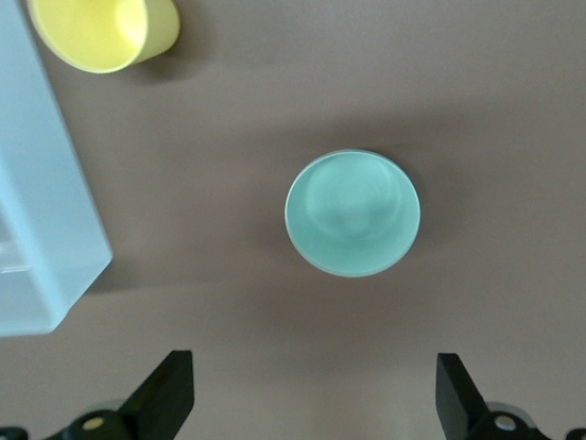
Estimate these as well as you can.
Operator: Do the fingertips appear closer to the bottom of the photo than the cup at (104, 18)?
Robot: yes
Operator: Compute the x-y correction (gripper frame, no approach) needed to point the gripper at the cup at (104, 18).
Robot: left: 18.3 centimetres and up: 19.6 centimetres
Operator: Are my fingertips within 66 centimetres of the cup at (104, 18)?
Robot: yes
